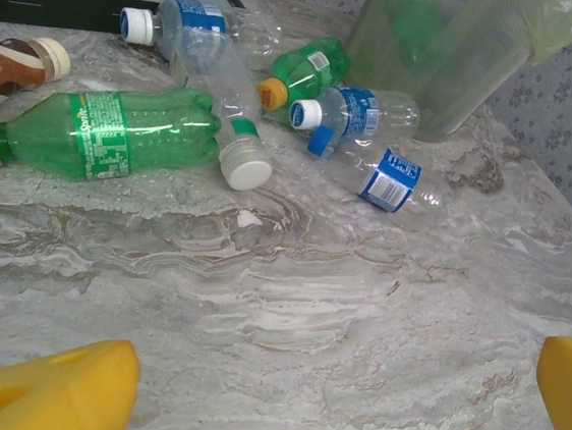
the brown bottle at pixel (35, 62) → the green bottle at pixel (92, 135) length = 3.8 in.
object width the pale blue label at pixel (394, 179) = 1.7 in.
